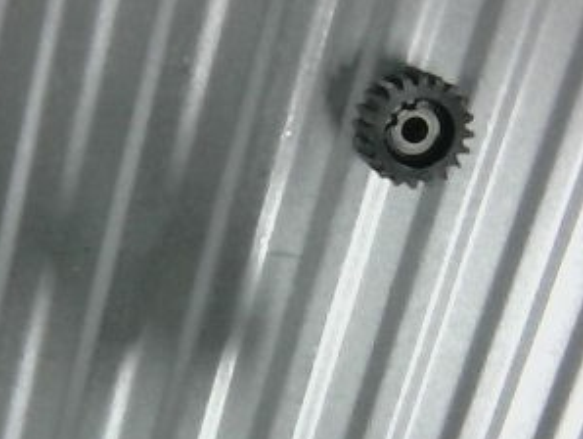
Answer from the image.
Kindly provide the distance between the point at (79, 163) and the point at (24, 44). Measure in mm. Use a full sentence.
=> The 3D distance between the point at (79, 163) and the point at (24, 44) comes to 25 mm.
Roughly how far is the point at (216, 283) from the point at (339, 200) in the actual scene? Measure in mm. Use a full sentence.
=> The estimated distance from the point at (339, 200) to the point at (216, 283) is 30 mm.
Does the point at (572, 349) lie beyond 100 mm of the camera? (yes/no)
=> yes
Find the distance between the point at (24, 44) and the camera. Measure in mm. Use a full sentence.
=> The point at (24, 44) is at a depth of 171 mm.
the depth at the point at (323, 257)? Measure in mm. Use a full sentence.
=> The camera depth at the point at (323, 257) is 188 mm.
Estimate the true distance between the point at (572, 349) and the point at (323, 257). Measure in mm. Use a full sentence.
=> The point at (572, 349) and the point at (323, 257) sit about 58 mm from each other.
Depth of the point at (79, 163) from the viewer? Measure in mm. Use a full sentence.
=> Seen from the camera, the point at (79, 163) lies at a depth of 178 mm.
For this image, determine the depth of the point at (94, 53). Measure in mm. Use a full sentence.
=> The point at (94, 53) is at a depth of 173 mm.
